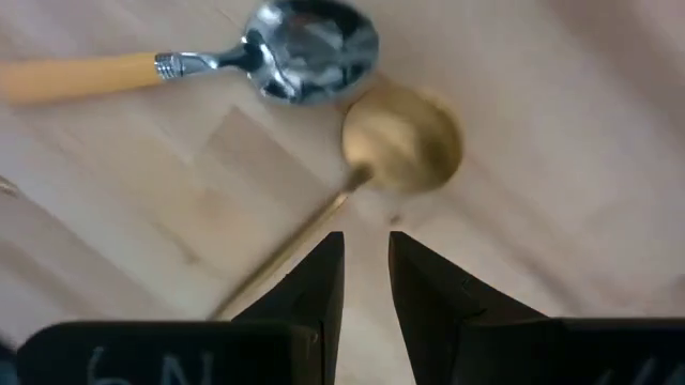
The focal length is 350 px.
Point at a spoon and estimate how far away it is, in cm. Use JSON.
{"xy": [305, 51], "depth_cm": 12.8}
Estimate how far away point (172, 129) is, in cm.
17.1
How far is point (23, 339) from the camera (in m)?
0.263
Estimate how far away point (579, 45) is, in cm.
12.7
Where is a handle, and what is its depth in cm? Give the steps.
Location: (46, 80)
Edges: (79, 60), (82, 95)
Span in pixels = sqrt((82 - 79)**2 + (95 - 60)**2) = 35 px
True span ~ 1.6 cm
Depth = focal length * true span / span in pixels = 350 * 1.6 / 35 = 16.0 cm
